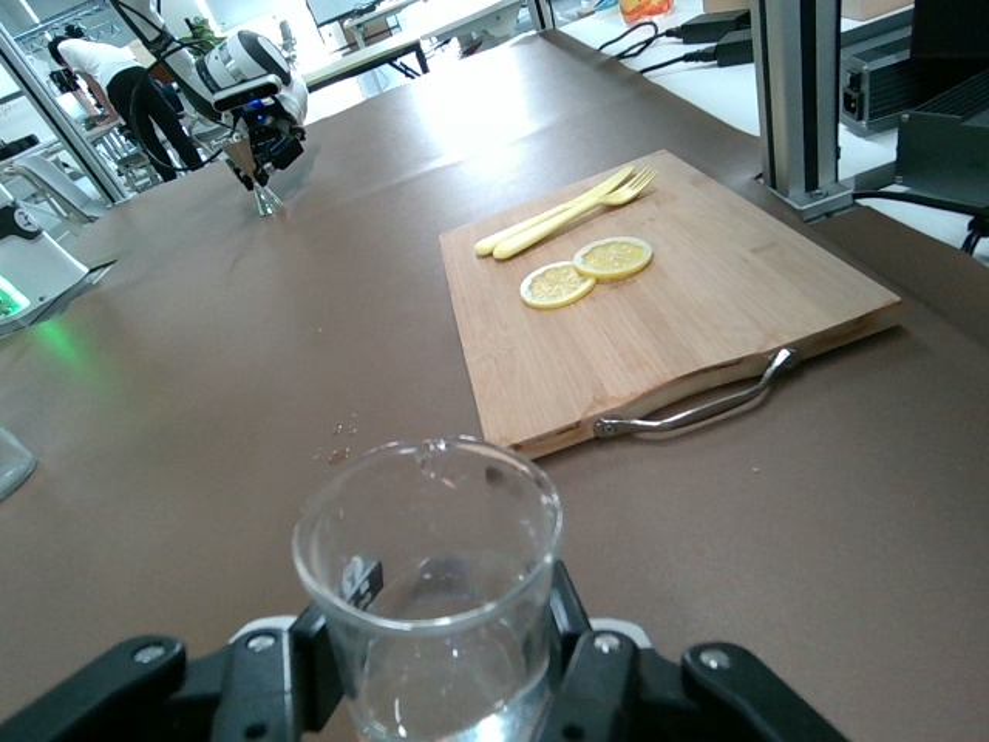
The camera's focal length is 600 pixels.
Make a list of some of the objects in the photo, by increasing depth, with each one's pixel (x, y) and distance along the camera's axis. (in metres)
1. wooden cutting board: [728, 285], 0.375 m
2. lemon slice: [612, 258], 0.433 m
3. lemon slice: [555, 285], 0.436 m
4. yellow knife: [486, 246], 0.515 m
5. black power adapter: [736, 48], 0.767 m

